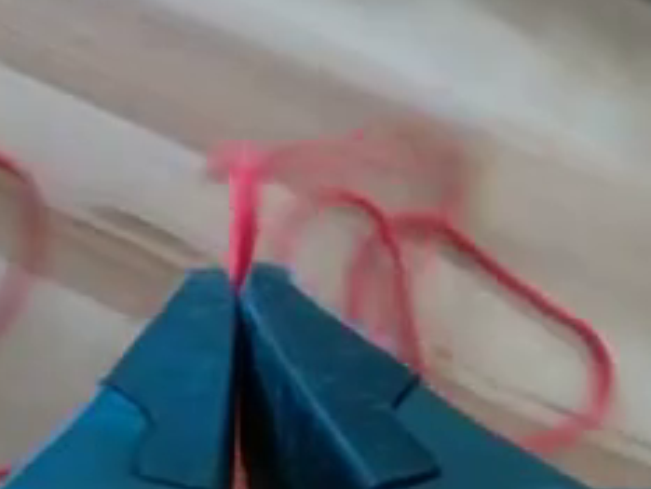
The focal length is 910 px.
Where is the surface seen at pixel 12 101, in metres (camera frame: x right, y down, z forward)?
(-0.076, -0.034, 0.209)

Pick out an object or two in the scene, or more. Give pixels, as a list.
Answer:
- red rubber band [247, 219]

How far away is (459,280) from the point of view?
231 mm

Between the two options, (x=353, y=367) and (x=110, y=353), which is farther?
(x=110, y=353)

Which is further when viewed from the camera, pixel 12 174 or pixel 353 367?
pixel 12 174

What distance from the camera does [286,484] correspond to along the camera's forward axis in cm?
8.1

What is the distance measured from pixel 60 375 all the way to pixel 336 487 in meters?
0.144

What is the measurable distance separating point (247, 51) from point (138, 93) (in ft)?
0.101

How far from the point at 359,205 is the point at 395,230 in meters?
0.011

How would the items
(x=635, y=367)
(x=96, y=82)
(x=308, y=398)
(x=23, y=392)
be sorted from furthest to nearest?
(x=635, y=367)
(x=96, y=82)
(x=23, y=392)
(x=308, y=398)

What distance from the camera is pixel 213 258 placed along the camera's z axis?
215mm

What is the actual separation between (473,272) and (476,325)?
0.042 feet

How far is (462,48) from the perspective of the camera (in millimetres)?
247

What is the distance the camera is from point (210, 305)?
0.300ft

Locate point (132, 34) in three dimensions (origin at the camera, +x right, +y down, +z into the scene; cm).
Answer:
(-4.9, -5.3, 22.2)

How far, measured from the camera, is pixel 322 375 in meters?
0.078

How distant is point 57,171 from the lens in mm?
209

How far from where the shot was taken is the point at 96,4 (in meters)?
0.221
